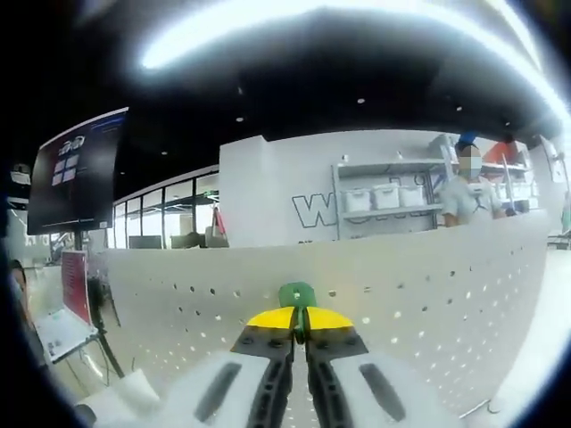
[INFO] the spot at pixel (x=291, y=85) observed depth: 5.9 feet
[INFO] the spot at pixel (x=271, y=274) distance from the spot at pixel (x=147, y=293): 0.6 feet
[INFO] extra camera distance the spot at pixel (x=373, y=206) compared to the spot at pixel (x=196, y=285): 6.0 feet
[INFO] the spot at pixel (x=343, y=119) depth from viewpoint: 7.9 feet
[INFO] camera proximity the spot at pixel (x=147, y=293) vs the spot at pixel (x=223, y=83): The spot at pixel (x=147, y=293)
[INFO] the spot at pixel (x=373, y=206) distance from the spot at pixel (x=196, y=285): 6.7 feet
